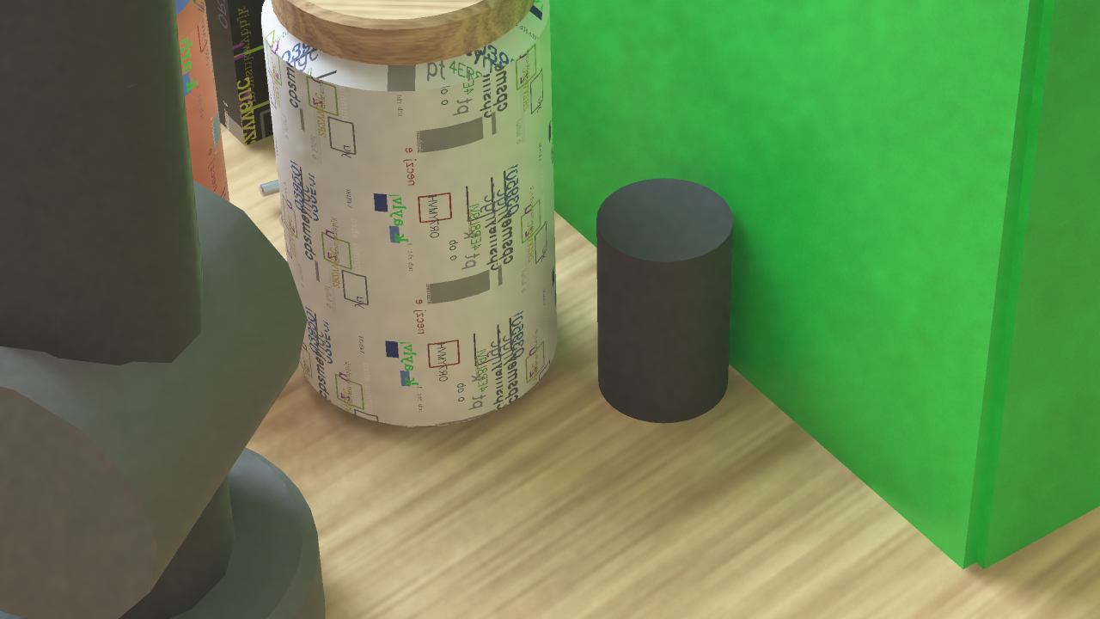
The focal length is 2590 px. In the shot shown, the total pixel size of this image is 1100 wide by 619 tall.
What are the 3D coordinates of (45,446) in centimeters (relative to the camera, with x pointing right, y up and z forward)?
(-12.0, -3.3, 61.8)

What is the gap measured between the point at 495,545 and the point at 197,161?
0.148m

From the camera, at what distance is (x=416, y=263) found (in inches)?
29.36

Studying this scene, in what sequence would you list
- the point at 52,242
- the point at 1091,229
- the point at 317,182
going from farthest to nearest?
the point at 317,182
the point at 1091,229
the point at 52,242

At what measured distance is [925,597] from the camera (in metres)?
0.735

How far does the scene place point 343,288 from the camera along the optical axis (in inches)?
29.88

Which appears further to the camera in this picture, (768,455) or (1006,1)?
(768,455)

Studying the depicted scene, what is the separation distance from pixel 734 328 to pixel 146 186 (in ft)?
0.834

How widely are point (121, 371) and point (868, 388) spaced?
232 millimetres

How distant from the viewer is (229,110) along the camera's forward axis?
2.975ft

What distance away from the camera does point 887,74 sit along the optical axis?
0.681 meters

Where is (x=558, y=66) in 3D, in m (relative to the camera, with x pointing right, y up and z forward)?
(0.003, 0.078, 0.835)

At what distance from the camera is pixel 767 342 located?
0.789 meters

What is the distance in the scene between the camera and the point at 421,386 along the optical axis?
77.6 cm

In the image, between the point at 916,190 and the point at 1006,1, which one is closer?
the point at 1006,1

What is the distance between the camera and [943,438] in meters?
0.726

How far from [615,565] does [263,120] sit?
24.4 cm

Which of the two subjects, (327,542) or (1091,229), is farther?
(327,542)

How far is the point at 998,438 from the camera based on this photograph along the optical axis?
0.711 meters

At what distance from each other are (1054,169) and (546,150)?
163 millimetres

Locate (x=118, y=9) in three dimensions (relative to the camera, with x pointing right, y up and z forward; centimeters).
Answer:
(-9.5, 6.6, 56.8)

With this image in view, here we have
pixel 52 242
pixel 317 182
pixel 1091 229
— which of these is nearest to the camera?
pixel 52 242

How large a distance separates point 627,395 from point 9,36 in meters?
0.284
